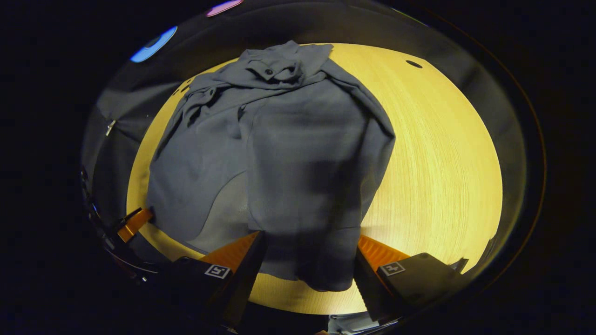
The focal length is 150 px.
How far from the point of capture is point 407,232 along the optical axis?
0.125m

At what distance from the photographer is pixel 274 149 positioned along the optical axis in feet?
0.569

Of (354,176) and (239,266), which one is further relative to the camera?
(354,176)

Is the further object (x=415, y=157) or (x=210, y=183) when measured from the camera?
(x=210, y=183)

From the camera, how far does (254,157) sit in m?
0.161

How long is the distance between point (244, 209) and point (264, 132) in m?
0.111

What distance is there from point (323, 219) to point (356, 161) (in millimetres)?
83

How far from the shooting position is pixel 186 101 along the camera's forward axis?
9.35 inches

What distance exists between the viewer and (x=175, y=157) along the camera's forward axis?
217 mm

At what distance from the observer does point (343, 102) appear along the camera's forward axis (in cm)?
20.2

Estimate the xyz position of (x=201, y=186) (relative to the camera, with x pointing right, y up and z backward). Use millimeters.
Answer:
(-147, -27, -190)

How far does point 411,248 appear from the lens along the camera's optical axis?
0.115m

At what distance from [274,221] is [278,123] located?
0.459 ft

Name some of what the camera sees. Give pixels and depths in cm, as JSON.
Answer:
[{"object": "garment", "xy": [288, 153], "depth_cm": 17.3}]

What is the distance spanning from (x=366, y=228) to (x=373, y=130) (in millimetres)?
139

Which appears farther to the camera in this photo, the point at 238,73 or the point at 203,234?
the point at 238,73

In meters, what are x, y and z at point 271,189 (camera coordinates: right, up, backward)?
(-0.030, -0.022, -0.159)

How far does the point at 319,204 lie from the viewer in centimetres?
15.1
